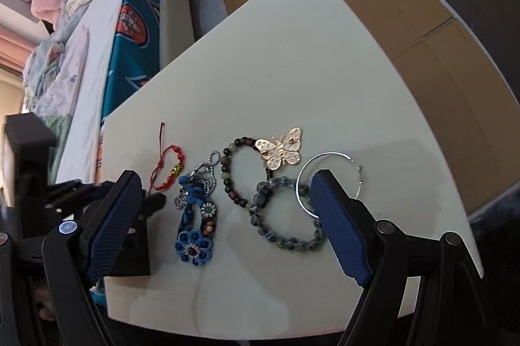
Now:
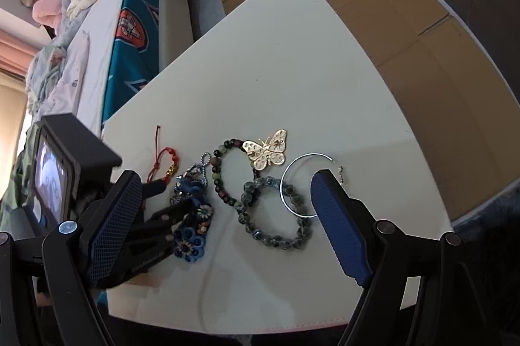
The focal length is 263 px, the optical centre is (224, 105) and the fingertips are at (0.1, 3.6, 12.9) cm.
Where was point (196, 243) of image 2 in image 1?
[203, 245]
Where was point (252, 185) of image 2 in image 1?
[266, 186]
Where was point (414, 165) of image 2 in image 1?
[432, 164]
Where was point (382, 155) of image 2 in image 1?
[400, 154]
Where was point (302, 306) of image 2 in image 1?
[314, 310]
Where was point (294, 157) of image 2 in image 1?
[310, 157]
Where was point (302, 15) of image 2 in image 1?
[314, 11]
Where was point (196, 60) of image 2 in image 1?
[201, 56]
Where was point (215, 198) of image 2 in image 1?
[223, 198]
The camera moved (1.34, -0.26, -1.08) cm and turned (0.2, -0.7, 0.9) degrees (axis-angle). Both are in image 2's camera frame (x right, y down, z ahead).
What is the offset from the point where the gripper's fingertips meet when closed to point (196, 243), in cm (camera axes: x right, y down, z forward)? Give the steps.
Same point in image 1: (203, 245)
Lens distortion: too large to triangulate
Depth ~ 23.3 cm
Right of the camera ~ -2.8 cm
Down from the camera ~ 13.7 cm
Offset = (right, down, depth) - fingertips = (-2.8, 13.7, 23.3) - (0.1, 3.6, 12.9) = (-2.9, 10.1, 10.4) cm
Between the fingers? no
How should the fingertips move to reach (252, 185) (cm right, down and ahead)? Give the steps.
Same point in image 1: (266, 186)
Lens distortion: small
With the camera's turn undone = (266, 186) rotated by (-0.2, 0.7, -0.9) degrees = (271, 186)
Disparity in x = 271 - 252 = 19 px
Pixels from centre = 271 - 224 = 47 px
Depth = (focal length * move right - pixels from centre * move ahead) / disparity = (263 * 1.34 - 47 * (-1.08)) / 19 = (352.42 - (-50.76)) / 19 = 403.18 / 19 = 21.2 cm
Right of the camera ~ 2.3 cm
Down from the camera ~ 6.8 cm
Offset = (right, down, depth) - fingertips = (2.3, 6.8, 21.2) - (0.1, 3.6, 12.9) = (2.2, 3.2, 8.3) cm
Between the fingers? no
